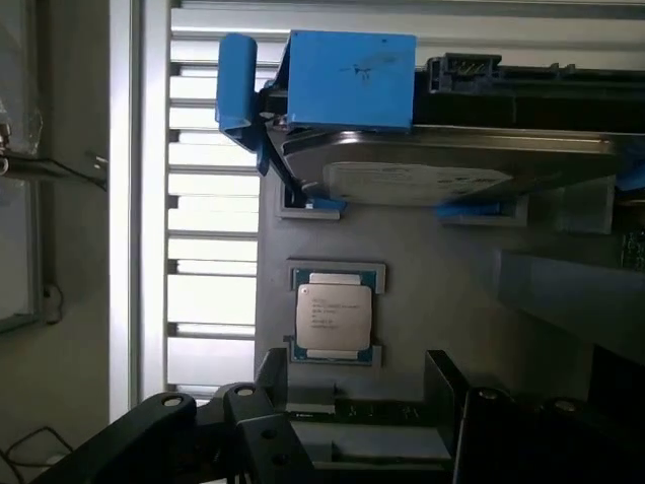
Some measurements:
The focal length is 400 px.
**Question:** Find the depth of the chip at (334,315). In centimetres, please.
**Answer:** 22.4 cm

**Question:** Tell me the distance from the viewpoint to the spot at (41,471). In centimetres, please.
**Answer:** 111.3 cm

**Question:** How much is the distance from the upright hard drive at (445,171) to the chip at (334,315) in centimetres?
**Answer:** 12.3 cm

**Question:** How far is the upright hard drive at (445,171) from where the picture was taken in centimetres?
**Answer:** 12.3 cm

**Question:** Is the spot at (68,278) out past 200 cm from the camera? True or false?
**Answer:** False

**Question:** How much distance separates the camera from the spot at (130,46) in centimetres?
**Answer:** 24.0 cm

